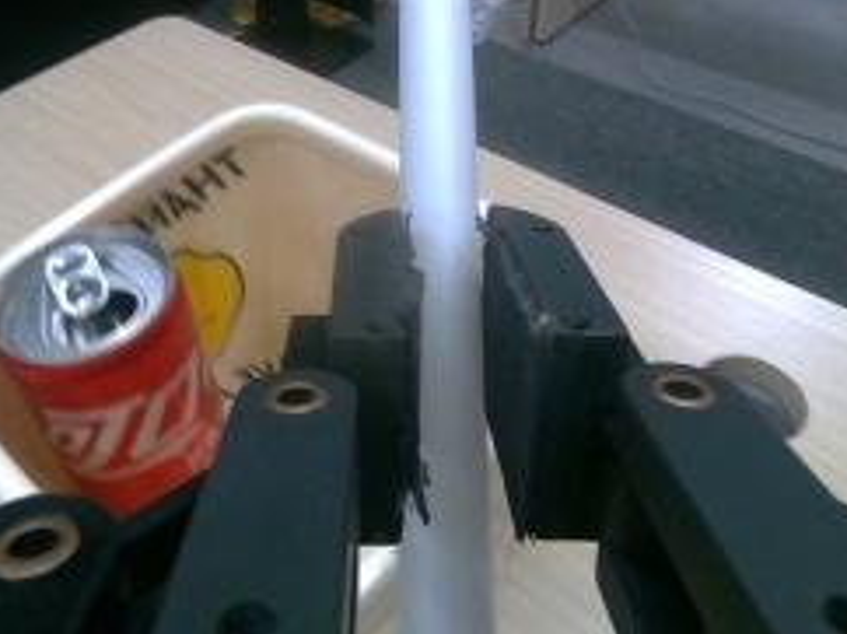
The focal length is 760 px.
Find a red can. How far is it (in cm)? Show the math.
Location: (92, 331)
Edges: (35, 412), (192, 319)
Apparent size = √((192 - 35)² + (412 - 319)²) = 182 px
Physical size ≈ 5.0 cm
Distance = focal length · physical size / apparent size = 760 · 5.0 / 182 = 20.9 cm
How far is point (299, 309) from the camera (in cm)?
35.0
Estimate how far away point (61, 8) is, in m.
1.109
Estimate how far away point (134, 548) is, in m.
0.061
